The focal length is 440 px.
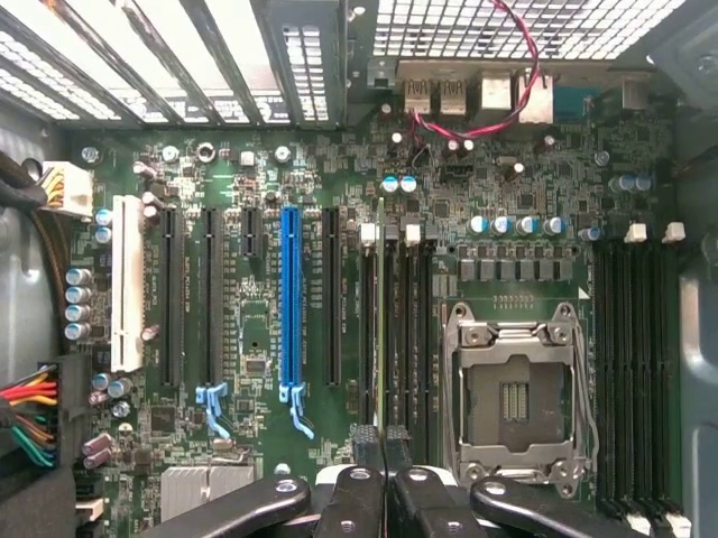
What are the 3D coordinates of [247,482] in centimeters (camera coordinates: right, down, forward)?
(-5.5, 10.4, 22.0)

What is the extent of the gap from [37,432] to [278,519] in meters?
0.172

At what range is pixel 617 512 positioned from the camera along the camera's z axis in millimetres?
219

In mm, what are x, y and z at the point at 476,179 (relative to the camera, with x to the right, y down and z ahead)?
(63, -50, 234)

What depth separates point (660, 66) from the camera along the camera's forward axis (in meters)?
0.191

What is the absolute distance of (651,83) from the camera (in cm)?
21.7

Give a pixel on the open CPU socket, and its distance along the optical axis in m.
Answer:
(511,391), 0.228 m

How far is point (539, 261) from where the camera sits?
228 mm

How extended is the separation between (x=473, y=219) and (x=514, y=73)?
2.82 inches

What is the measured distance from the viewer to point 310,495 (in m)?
0.087

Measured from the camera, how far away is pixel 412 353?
0.748 ft

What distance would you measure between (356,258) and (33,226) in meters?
0.157

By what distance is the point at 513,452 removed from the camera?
0.227m

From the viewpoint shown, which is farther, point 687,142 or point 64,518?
point 687,142

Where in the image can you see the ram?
(381, 326)

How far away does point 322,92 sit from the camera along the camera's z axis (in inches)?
7.38

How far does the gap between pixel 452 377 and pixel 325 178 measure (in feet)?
0.402

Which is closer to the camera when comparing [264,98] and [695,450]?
[264,98]

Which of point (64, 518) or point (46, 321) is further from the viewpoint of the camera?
point (46, 321)
